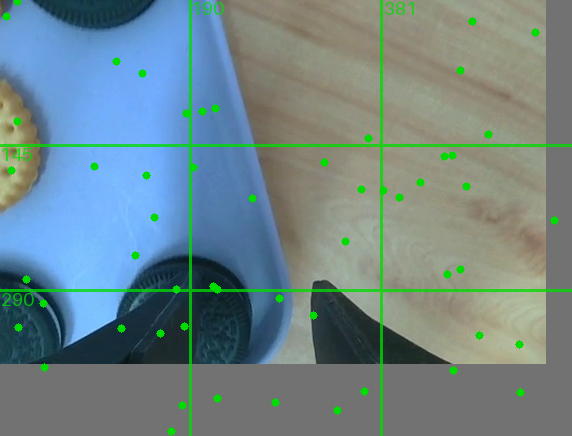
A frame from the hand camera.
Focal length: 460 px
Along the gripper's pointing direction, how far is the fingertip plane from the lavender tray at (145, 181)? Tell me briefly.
To be level with the lavender tray at (145, 181), the gripper must still advance 0.028 m.
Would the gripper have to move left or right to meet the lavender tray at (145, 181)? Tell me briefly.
With respect to the fingers, the lavender tray at (145, 181) is located on the left.
